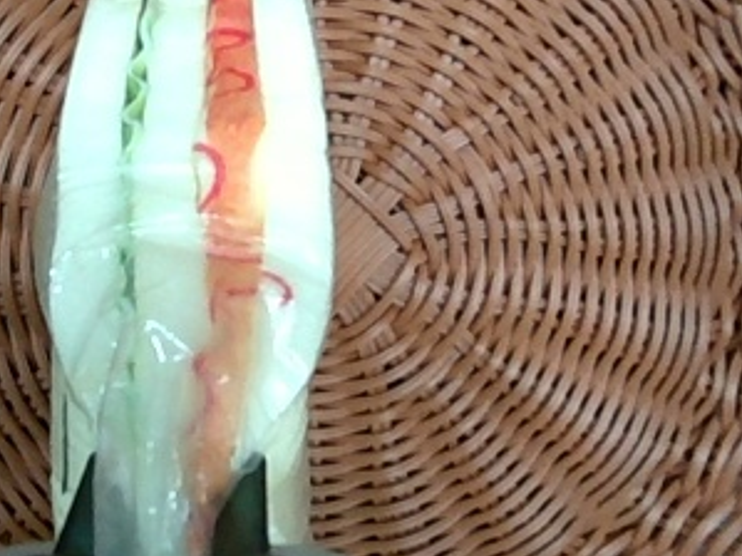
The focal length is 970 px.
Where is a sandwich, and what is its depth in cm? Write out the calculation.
Pixel: (197, 232)
Opposite edges: (55, 366), (316, 366)
Size in pixels = 316 − 55 = 261 px
True size ≈ 4.1 cm
Depth = focal length × true size / size in pixels = 970 × 4.1 / 261 = 15.2 cm
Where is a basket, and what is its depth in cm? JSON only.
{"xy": [641, 88], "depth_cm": 23.8}
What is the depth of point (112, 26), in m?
0.18
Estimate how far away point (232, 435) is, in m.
0.14
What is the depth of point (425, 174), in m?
0.24
